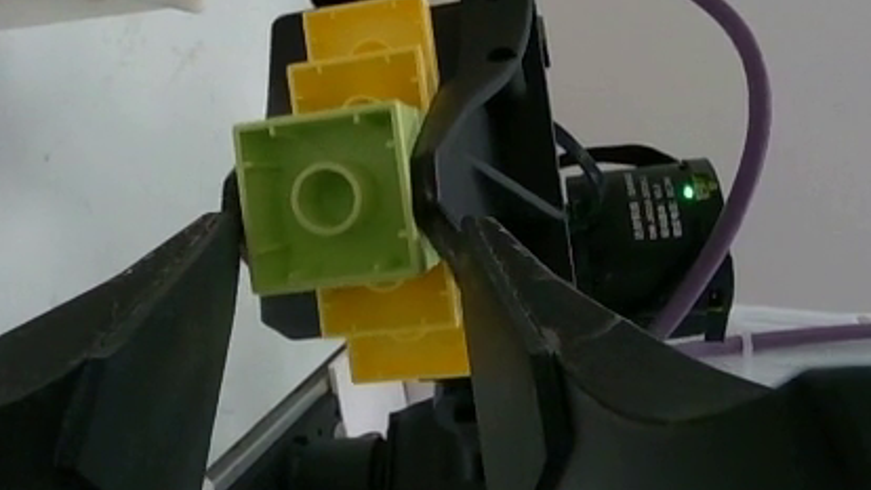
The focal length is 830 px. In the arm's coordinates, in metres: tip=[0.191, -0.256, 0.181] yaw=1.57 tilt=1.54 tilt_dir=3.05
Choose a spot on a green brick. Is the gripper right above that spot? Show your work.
Green brick: pixel (325, 177)
Spot straight below the gripper: (328, 236)
Gap right in the image ≈ -0.001 m
Gap up in the image ≈ 0.012 m
Image right, in the arm's axes = (cos(yaw), sin(yaw)) = (cos(1.57), sin(1.57)) = (0.001, 1.000)
Image up, in the arm's axes = (-sin(yaw), cos(yaw)) = (-1.000, 0.001)
Move = gap right · image right + gap up · image up = -0.001 · (0.001, 1.000) + 0.012 · (-1.000, 0.001) = (-0.012, -0.001) m
Target = tip + move = (0.191, -0.256) + (-0.012, -0.001) = (0.179, -0.257) m
Length of the move = √((-0.012)² + (-0.001)²) = 0.012 m
Lined up (within 0.02 m)? 0.012 < 0.02, so yes
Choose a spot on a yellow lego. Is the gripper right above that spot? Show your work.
Yellow lego: pixel (421, 303)
Spot straight below the gripper: (328, 236)
Gap right in the image ≈ 0.040 m
Gap up in the image ≈ 0.002 m
Image right, in the arm's axes = (cos(yaw), sin(yaw)) = (cos(1.57), sin(1.57)) = (0.001, 1.000)
Image up, in the arm's axes = (-sin(yaw), cos(yaw)) = (-1.000, 0.001)
Move = gap right · image right + gap up · image up = 0.040 · (0.001, 1.000) + 0.002 · (-1.000, 0.001) = (-0.002, 0.040) m
Target = tip + move = (0.191, -0.256) + (-0.002, 0.040) = (0.189, -0.216) m
Length of the move = √((-0.002)² + 0.040²) = 0.040 m
Lined up (within 0.02 m)? 0.040 ≥ 0.02, so no
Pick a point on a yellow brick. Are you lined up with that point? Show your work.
Yellow brick: pixel (379, 24)
Spot straight below the gripper: (328, 236)
Gap right in the image ≈ 0.023 m
Gap up in the image ≈ 0.070 m
Image right, in the arm's axes = (cos(yaw), sin(yaw)) = (cos(1.57), sin(1.57)) = (0.001, 1.000)
Image up, in the arm's axes = (-sin(yaw), cos(yaw)) = (-1.000, 0.001)
Move = gap right · image right + gap up · image up = 0.023 · (0.001, 1.000) + 0.070 · (-1.000, 0.001) = (-0.070, 0.023) m
Target = tip + move = (0.191, -0.256) + (-0.070, 0.023) = (0.121, -0.233) m
Length of the move = √((-0.070)² + 0.023²) = 0.074 m
Lined up (within 0.02 m)? 0.074 ≥ 0.02, so no
